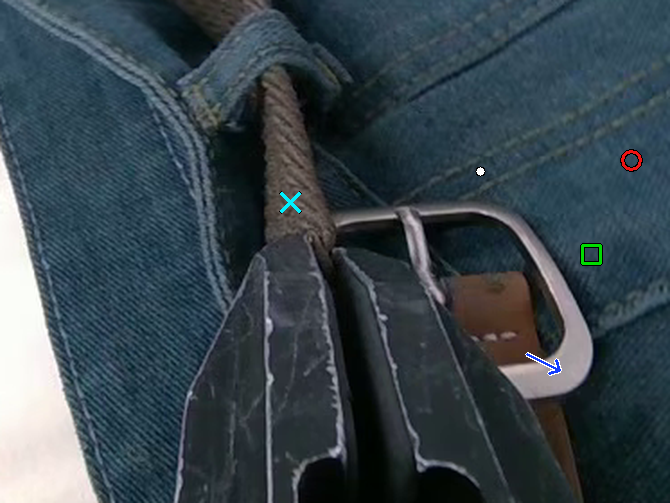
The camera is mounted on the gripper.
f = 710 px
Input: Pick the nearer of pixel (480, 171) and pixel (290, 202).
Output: Pixel (290, 202)
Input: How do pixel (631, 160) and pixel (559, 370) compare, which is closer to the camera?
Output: Pixel (559, 370)
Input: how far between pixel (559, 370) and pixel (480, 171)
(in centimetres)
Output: ~4.2 cm
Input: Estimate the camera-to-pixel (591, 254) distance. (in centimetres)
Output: ~11.9 cm
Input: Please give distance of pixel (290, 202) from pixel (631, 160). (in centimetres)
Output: ~6.3 cm
